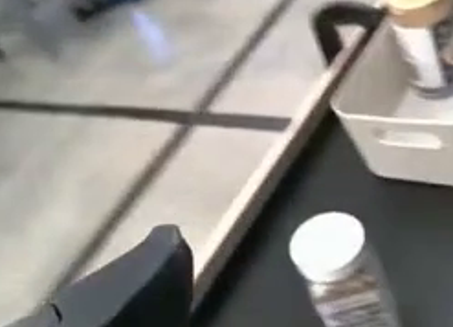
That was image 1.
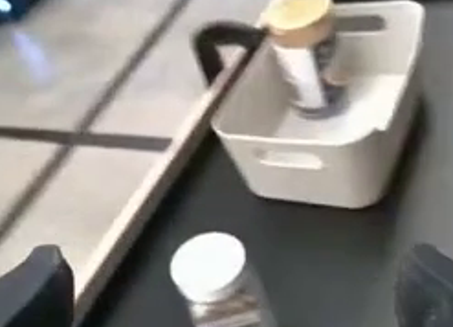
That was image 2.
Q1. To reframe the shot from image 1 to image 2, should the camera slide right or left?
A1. right

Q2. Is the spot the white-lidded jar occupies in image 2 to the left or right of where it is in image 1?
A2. left

